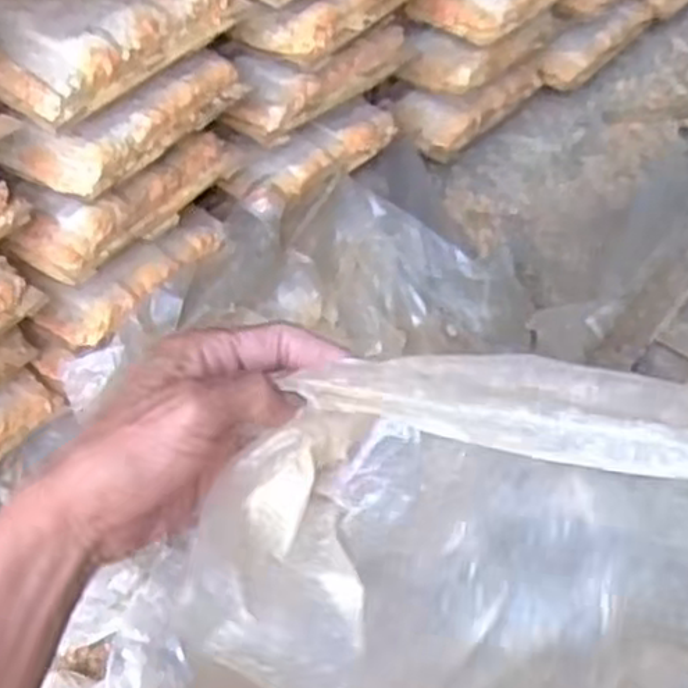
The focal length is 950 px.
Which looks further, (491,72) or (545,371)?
(491,72)

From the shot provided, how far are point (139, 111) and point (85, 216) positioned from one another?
0.306 feet

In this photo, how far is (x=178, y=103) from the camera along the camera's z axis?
32.13 inches

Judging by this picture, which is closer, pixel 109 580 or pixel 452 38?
pixel 109 580

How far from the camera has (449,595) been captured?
49.9 cm

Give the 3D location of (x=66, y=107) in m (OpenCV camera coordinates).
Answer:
(-0.207, -0.171, 0.717)

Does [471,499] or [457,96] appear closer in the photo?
[471,499]

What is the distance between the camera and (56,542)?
1.293ft

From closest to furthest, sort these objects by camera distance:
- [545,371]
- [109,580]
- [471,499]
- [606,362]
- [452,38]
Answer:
[545,371] < [471,499] < [606,362] < [109,580] < [452,38]

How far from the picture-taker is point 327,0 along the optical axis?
927mm

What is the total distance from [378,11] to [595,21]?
495mm

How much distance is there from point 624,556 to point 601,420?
0.543 ft

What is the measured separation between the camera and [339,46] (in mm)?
941

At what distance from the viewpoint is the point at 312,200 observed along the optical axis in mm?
1019

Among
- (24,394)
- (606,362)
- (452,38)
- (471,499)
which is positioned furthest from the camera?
(452,38)

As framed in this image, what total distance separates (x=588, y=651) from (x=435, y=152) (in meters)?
0.828

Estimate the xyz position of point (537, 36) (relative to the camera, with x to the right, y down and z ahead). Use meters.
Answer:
(0.215, -0.350, 1.272)

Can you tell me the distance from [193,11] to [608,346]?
40.5cm

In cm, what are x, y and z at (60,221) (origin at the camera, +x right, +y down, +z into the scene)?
(-24.2, -10.3, 81.1)

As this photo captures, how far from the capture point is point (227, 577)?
42.6cm

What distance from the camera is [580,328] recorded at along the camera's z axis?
28.57 inches

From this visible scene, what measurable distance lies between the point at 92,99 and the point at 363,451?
1.413 ft

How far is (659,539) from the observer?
19.48 inches
